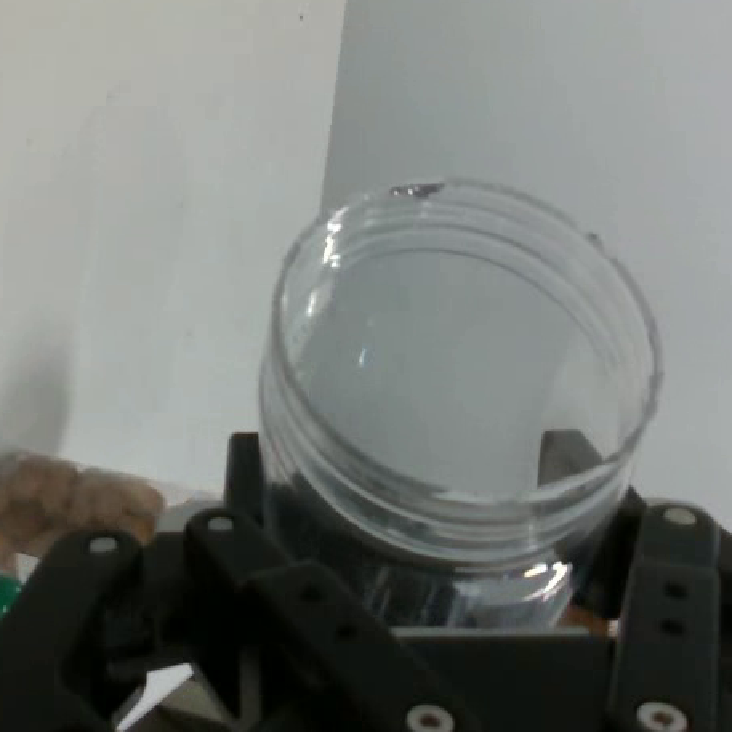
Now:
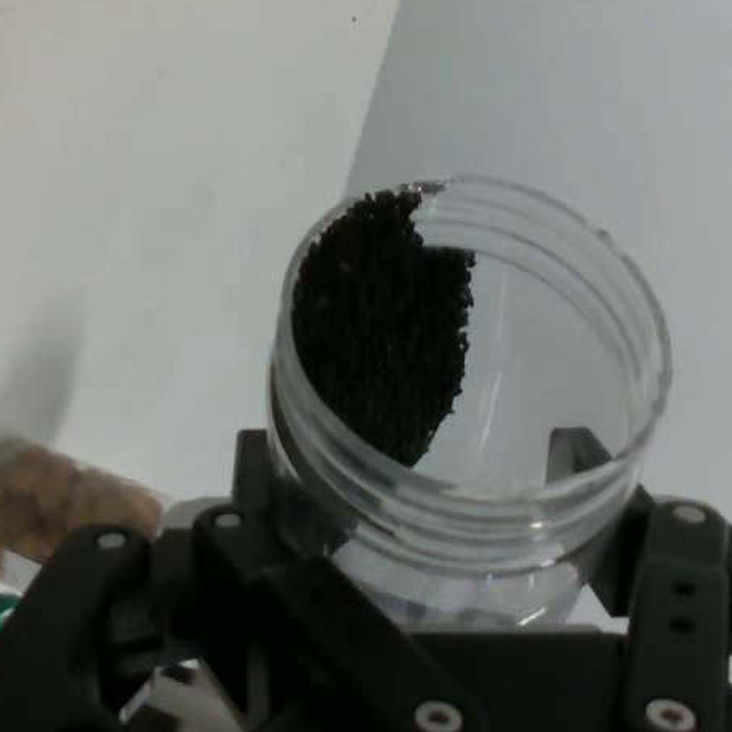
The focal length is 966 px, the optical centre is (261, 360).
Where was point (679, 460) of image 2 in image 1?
[692, 402]
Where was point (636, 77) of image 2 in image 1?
[593, 35]
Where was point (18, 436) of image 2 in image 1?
[20, 447]
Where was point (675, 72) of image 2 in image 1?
[630, 25]
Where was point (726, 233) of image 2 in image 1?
[703, 172]
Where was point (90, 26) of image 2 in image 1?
[30, 58]
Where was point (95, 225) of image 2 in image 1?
[66, 243]
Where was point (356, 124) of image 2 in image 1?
[324, 120]
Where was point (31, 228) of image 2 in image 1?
[1, 252]
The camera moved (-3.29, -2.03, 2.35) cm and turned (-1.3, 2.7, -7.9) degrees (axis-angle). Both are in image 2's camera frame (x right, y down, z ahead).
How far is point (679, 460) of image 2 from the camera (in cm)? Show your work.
Match in image 1: (692, 402)
Lens distortion: small
Corrected for the turn = (692, 402) rotated by (1.3, -2.7, 7.9) degrees = (630, 434)
Disparity in x = 630 - 679 = -49 px
Pixels from centre = 630 - 261 = 369 px
Depth = (focal length * move right - pixels from centre * move ahead) / disparity = (966 * (-3.29) - 369 * 2.35) / (-49) = (-3178.14 - 867.15) / (-49) = -4045.29 / (-49) = 82.6 cm
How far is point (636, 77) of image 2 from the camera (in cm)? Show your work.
Match in image 1: (593, 35)
Lens distortion: small
Corrected for the turn = (593, 35) rotated by (1.3, -2.7, 7.9) degrees = (588, 61)
Disparity in x = 588 - 636 = -48 px
Pixels from centre = 588 - 261 = 327 px
Depth = (focal length * move right - pixels from centre * move ahead) / disparity = (966 * (-3.29) - 327 * 2.35) / (-48) = (-3178.14 - 768.45) / (-48) = -3946.59 / (-48) = 82.2 cm
